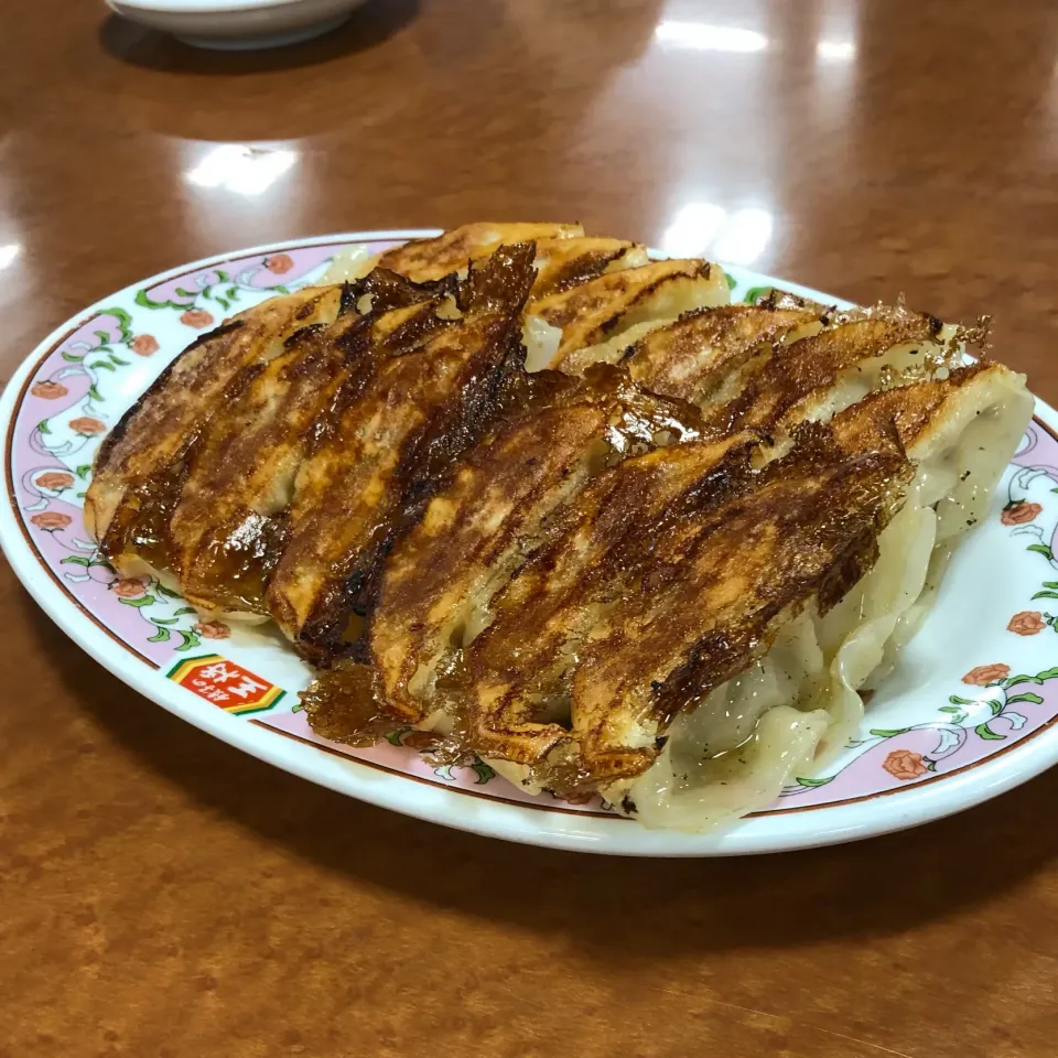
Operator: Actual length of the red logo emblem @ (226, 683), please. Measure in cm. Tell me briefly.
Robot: around 2.4 cm
